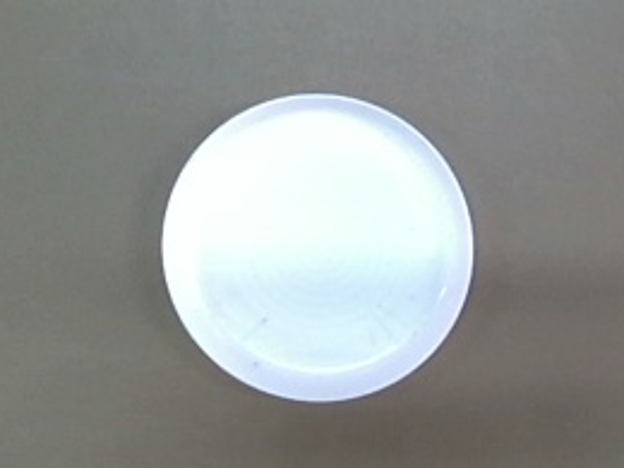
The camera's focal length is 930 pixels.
Less than 120 centimeters between the lens and pixel [430, 318]?
A) Yes
B) No
-> A) Yes
Less than 74 centimeters between the lens and pixel [579, 128]?
A) No
B) Yes
-> B) Yes
Less than 90 centimeters between the lens and pixel [598, 133]?
A) No
B) Yes
-> B) Yes
Less than 30 centimeters between the lens and pixel [596, 1]?
A) No
B) Yes
-> A) No
Less than 100 centimeters between the lens and pixel [462, 63]?
A) Yes
B) No
-> A) Yes
Less than 100 centimeters between the lens and pixel [421, 147]?
A) No
B) Yes
-> B) Yes
depth from camera for pixel [85, 236]
A) 14.7 centimeters
B) 58.5 centimeters
C) 116.7 centimeters
D) 29.4 centimeters
-> B) 58.5 centimeters
